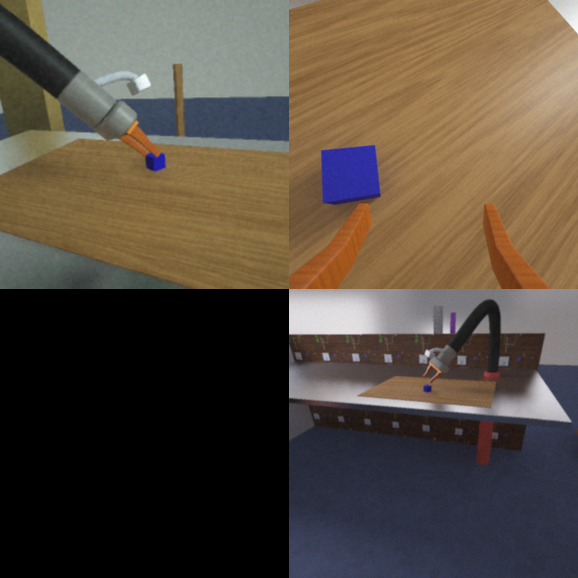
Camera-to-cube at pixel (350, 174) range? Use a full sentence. From the viewpoint of this photo, the cube at pixel (350, 174) is 116 mm away.
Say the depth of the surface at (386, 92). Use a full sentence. Seen from the camera, the surface at (386, 92) lies at a depth of 167 mm.
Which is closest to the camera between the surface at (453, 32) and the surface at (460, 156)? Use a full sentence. Comparing the surface at (453, 32) and the surface at (460, 156), the smaller distance from the camera belongs to the surface at (460, 156).
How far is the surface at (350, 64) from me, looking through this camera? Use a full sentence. The surface at (350, 64) has a depth from the camera of 167 mm.
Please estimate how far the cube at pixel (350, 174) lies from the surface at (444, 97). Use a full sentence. Going straight from the cube at pixel (350, 174) to the surface at (444, 97) covers 99 mm.
